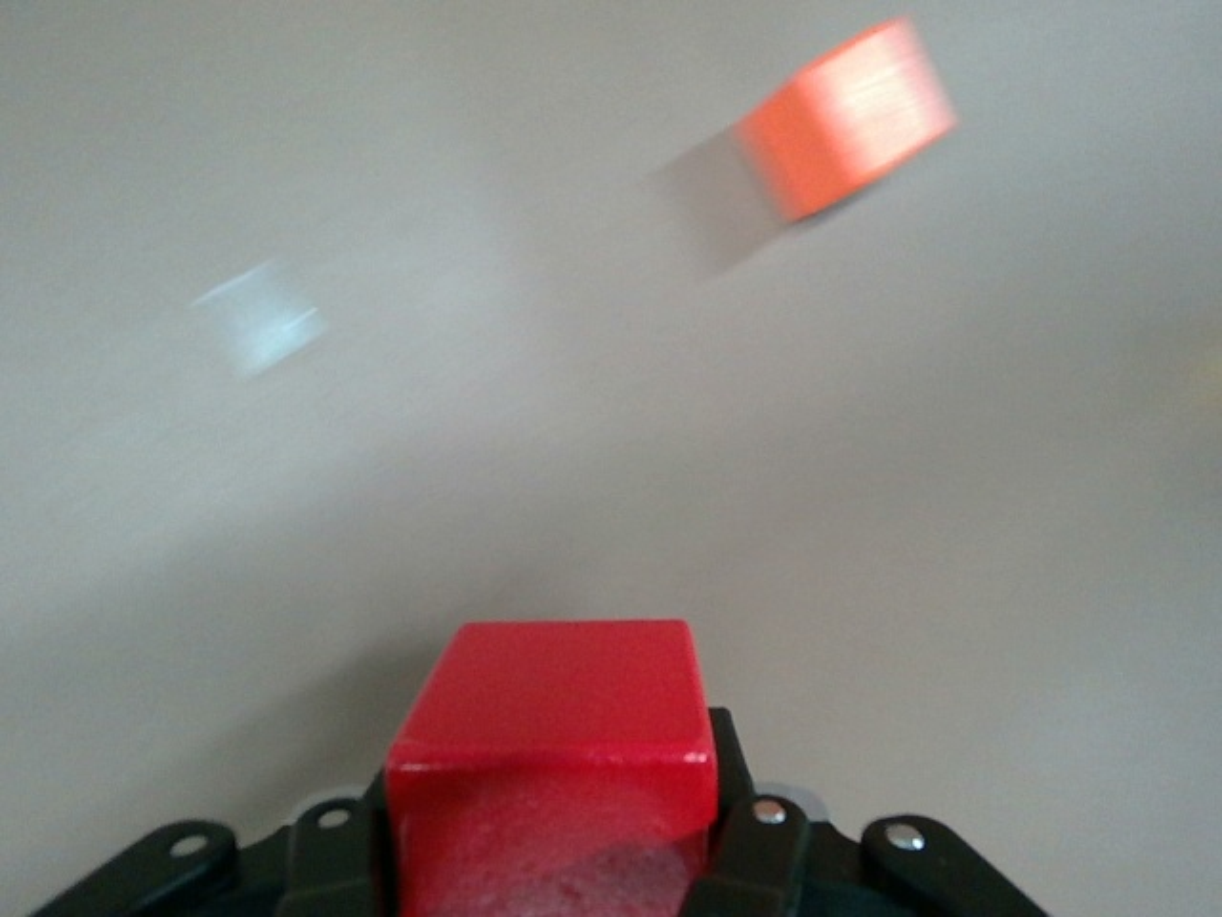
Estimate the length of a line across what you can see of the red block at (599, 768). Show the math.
Actual size: about 4.8 cm
Endpoints: (386, 768), (715, 768)
Size in pixels = 715 - 386 = 329 px
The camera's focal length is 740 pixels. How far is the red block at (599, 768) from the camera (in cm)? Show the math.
Distance = focal length * actual size / size in pixels = 740 * 4.8 / 329 = 10.8 cm
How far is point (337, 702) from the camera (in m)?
0.252
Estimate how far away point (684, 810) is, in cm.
10.9
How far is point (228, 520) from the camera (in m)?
0.241
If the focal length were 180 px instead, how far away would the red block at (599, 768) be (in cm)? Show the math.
Distance = focal length * actual size / size in pixels = 180 * 4.8 / 329 = 2.6 cm
